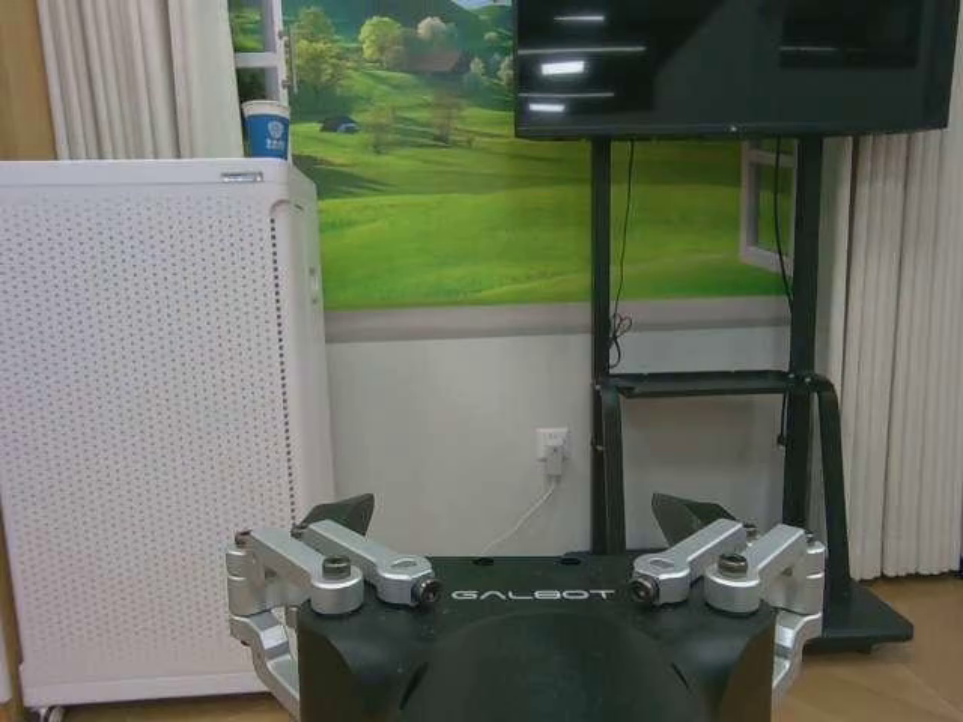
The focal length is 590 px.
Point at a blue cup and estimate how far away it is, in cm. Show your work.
Position in the image: (265, 116)
Edges: (247, 130), (288, 130)
Apparent size = 288 - 247 = 41 px
Physical size ≈ 7.2 cm
Distance from the camera = focal length × physical size / apparent size = 590 × 7.2 / 41 = 103.6 cm
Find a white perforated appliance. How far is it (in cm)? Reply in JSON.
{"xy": [166, 429], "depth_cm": 105.5}
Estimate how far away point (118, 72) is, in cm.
128.0
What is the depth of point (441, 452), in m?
1.601
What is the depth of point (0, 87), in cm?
113.6
